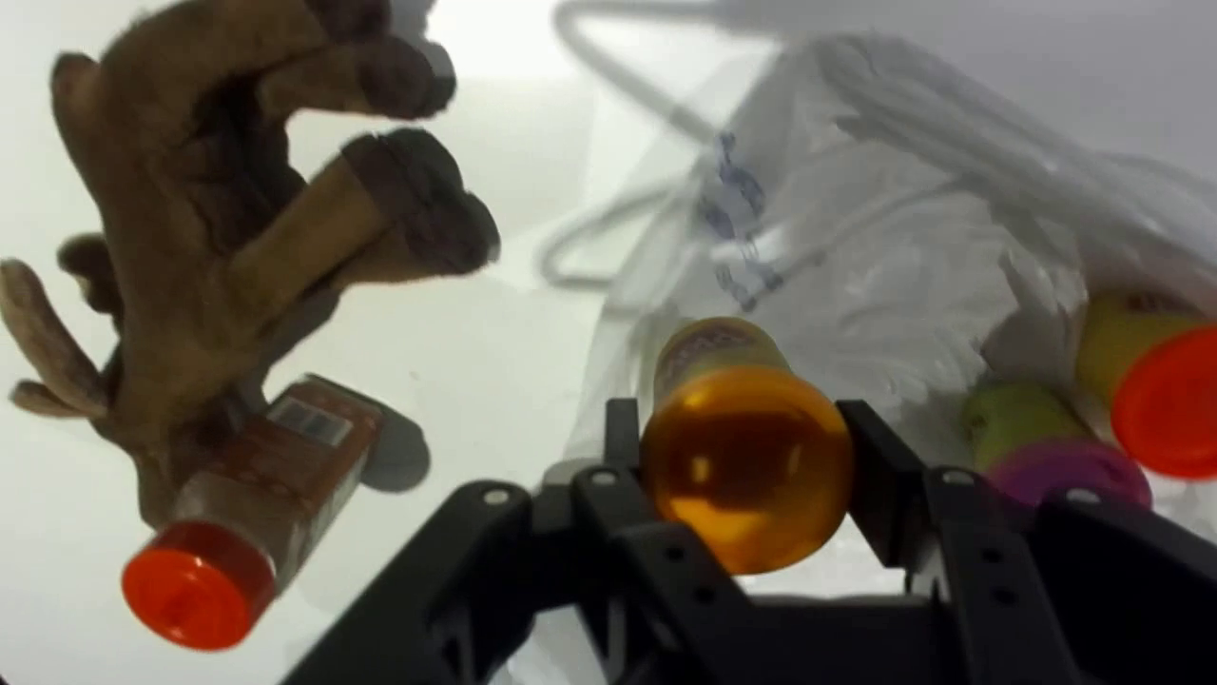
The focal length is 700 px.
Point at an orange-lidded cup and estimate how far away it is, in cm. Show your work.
Pixel: (1147, 355)
Opposite edges: (1146, 294), (1146, 467)
Apparent size = 467 − 294 = 173 px
Real size ≈ 5.7 cm
Distance = focal length × real size ÷ apparent size = 700 × 5.7 ÷ 173 = 23.1 cm
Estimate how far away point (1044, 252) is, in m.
0.241
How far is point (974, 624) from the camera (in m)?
0.081
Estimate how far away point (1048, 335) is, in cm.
25.5
